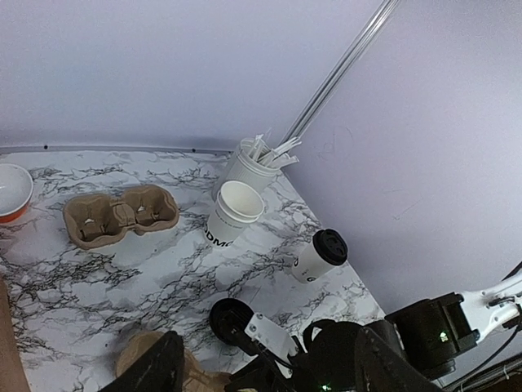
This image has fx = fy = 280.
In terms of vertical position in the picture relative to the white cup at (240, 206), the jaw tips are further down.
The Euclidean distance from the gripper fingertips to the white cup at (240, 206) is 16.0 inches.
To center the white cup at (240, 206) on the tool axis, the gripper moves 1.9 inches left and 5.0 inches down.
